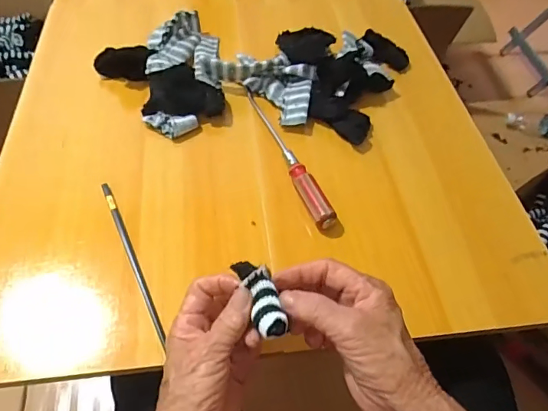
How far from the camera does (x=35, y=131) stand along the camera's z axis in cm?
53.3

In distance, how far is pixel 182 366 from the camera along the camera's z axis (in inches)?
11.91

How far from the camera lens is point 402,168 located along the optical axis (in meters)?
0.52

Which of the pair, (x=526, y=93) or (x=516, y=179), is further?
(x=526, y=93)

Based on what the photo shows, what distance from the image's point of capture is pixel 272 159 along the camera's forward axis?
20.58 inches

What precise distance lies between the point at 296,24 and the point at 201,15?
15.6 centimetres

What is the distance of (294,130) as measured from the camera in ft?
1.81

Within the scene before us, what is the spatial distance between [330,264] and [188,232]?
0.18 m

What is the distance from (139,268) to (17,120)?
0.896ft

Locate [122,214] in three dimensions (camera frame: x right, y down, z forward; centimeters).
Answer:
(-16.2, 0.9, 46.5)

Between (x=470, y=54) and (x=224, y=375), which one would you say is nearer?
(x=224, y=375)

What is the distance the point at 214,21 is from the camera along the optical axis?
27.76 inches

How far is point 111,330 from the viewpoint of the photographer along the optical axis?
39.6 cm

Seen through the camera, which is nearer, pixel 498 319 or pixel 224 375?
pixel 224 375

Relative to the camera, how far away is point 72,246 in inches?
17.45

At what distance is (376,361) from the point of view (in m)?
0.28

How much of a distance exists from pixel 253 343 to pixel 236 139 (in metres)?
0.29

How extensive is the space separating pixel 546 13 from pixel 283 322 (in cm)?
144.4

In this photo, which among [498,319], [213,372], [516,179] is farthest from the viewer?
[516,179]

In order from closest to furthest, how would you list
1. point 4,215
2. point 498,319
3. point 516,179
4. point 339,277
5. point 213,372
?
point 213,372 < point 339,277 < point 498,319 < point 4,215 < point 516,179

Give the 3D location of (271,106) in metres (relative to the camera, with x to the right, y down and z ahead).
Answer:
(-0.003, -0.131, 0.572)

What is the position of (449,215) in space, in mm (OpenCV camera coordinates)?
(197, 12, 488)

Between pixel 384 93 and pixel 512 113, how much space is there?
862 mm
